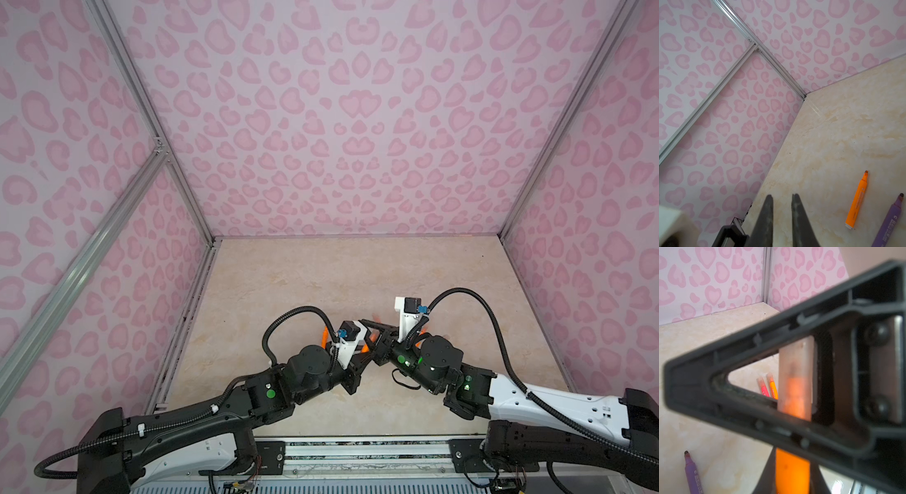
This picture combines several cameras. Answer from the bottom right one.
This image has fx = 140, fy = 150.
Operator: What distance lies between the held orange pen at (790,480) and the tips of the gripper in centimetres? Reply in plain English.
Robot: Straight-line range from the fingertips to the held orange pen at (790,480): 3.2 cm.
